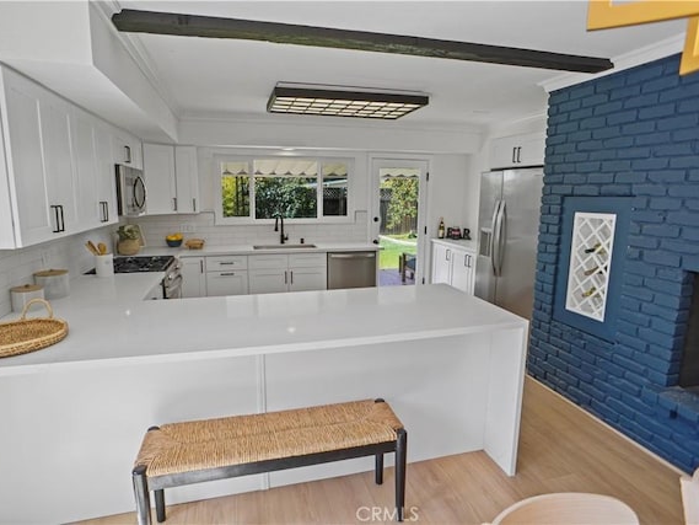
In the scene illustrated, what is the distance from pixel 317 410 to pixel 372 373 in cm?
39

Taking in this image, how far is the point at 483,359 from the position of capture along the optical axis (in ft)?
8.00

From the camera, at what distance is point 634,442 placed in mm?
2657

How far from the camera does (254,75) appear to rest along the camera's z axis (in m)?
3.09

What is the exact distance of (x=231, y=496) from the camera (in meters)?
2.14

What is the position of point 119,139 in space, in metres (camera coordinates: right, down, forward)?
(-1.80, -0.96, 3.32)

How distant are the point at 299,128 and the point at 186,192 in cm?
145

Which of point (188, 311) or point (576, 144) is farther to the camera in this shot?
point (576, 144)

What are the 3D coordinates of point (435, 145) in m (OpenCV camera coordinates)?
(1.07, -1.45, 5.31)

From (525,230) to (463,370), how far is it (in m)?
2.20

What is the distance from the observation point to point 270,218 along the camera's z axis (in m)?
5.46

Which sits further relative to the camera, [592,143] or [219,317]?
[592,143]

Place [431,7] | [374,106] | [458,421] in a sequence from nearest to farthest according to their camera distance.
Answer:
1. [431,7]
2. [458,421]
3. [374,106]

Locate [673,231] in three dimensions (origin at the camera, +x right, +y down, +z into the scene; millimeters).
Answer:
(1798, -170, 2386)

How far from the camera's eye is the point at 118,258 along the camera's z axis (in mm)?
4087

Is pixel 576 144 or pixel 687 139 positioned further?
pixel 576 144

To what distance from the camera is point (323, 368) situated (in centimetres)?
220

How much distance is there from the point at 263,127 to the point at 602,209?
3.45 metres

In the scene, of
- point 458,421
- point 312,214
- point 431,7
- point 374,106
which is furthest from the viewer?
point 312,214

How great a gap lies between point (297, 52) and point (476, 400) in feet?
7.67

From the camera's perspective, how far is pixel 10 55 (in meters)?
1.67

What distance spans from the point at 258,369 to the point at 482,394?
1301 mm

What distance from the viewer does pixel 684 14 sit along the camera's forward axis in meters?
0.66
